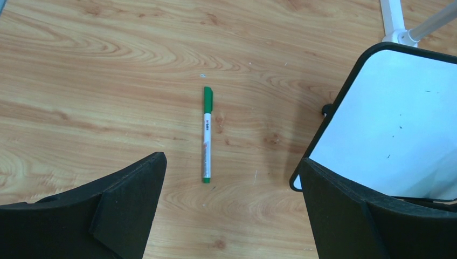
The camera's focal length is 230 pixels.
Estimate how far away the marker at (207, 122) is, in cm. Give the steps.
True size ≈ 14.1 cm
Opposite edges: (207, 183), (208, 87)
Size in the image = √((208 − 207)² + (183 − 87)²) = 96 px
Depth = focal length × true size / size in the image = 230 × 14.1 / 96 = 33.8 cm
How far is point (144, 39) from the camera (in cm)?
35.7
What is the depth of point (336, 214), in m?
0.094
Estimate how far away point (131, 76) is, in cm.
33.9
